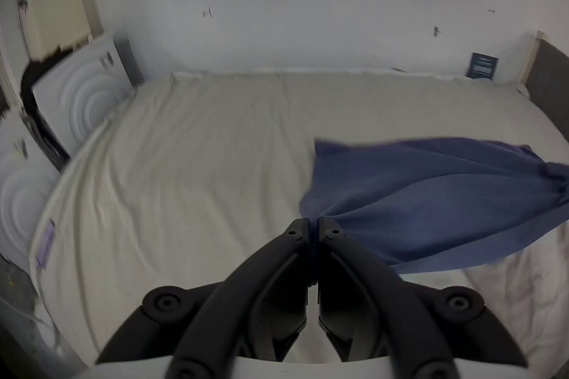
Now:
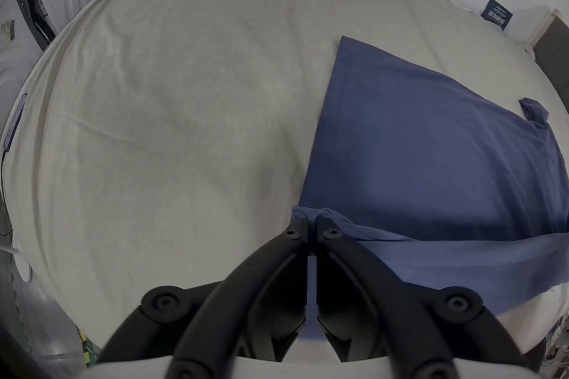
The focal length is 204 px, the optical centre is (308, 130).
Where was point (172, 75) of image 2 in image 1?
[169, 244]
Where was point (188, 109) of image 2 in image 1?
[187, 277]
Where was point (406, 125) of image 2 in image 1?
hidden
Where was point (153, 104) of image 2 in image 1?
[161, 269]
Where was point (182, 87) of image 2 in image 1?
[179, 257]
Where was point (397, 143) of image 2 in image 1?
hidden
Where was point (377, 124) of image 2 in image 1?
hidden
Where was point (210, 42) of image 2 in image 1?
[192, 211]
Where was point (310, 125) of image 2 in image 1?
hidden
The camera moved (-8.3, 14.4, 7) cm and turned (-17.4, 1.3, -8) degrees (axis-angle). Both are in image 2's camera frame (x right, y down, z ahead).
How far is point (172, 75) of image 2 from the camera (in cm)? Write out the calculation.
Match in image 1: (169, 244)
Lens distortion: too large to triangulate
Depth by eye: about 22.0 cm
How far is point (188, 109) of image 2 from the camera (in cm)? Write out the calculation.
Match in image 1: (187, 277)
Lens distortion: too large to triangulate
Depth by eye: about 20.1 cm
